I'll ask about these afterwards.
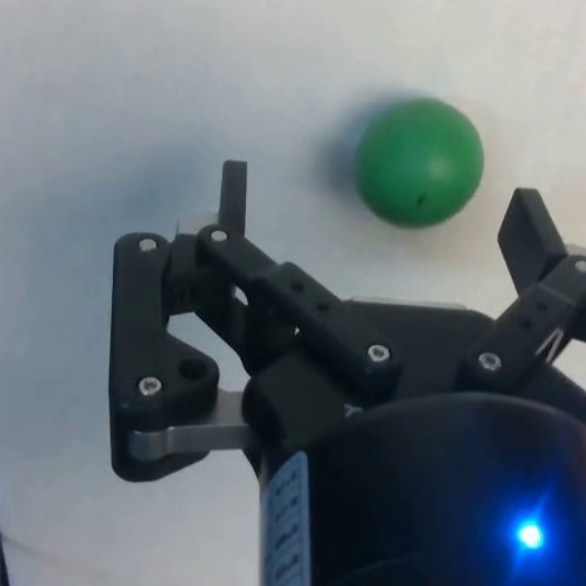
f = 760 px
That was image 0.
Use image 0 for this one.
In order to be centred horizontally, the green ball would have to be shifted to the left.
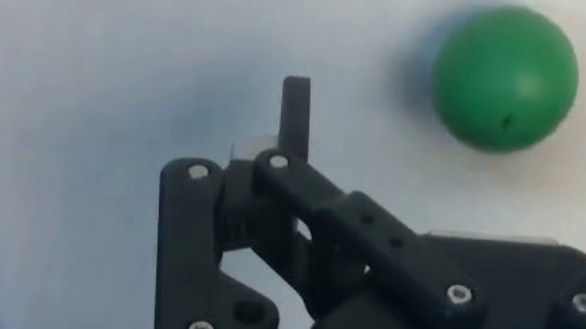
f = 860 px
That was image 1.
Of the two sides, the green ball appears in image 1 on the right.
